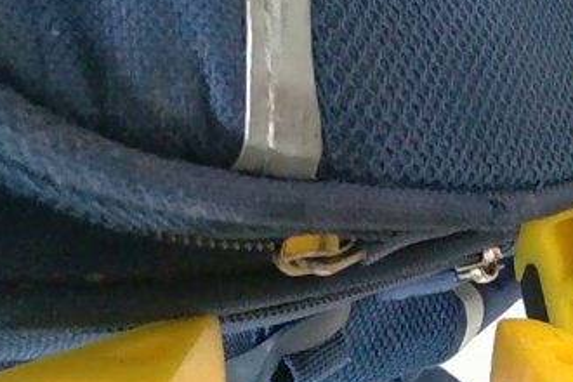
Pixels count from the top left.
How big is the gap between the gripper tips and the zipper at x=315, y=254?
=> ~14mm
